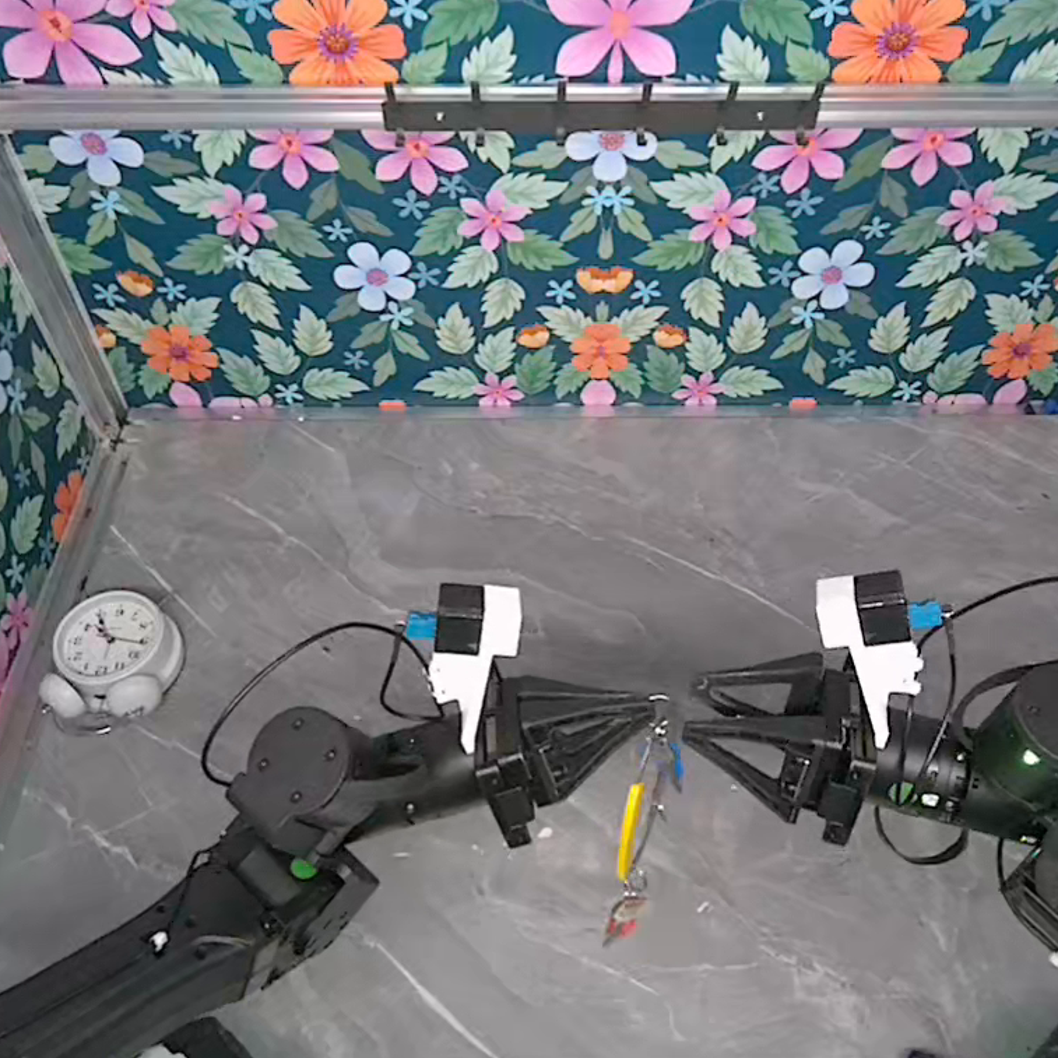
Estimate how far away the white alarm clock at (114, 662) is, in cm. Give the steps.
Real size ≈ 13.7 cm
Edges: (90, 731), (139, 592)
Size in the image = √((139 - 90)² + (731 - 592)²) = 147 px
Focal length ≈ 1020 px
Depth = focal length · real size / size in the image = 1020 · 13.7 / 147 = 95.1 cm
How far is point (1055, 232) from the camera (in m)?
1.08
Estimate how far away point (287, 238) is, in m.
1.08
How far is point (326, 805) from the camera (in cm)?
53.5
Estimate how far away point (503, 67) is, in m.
0.94
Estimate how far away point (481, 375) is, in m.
1.23
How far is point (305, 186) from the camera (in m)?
1.03
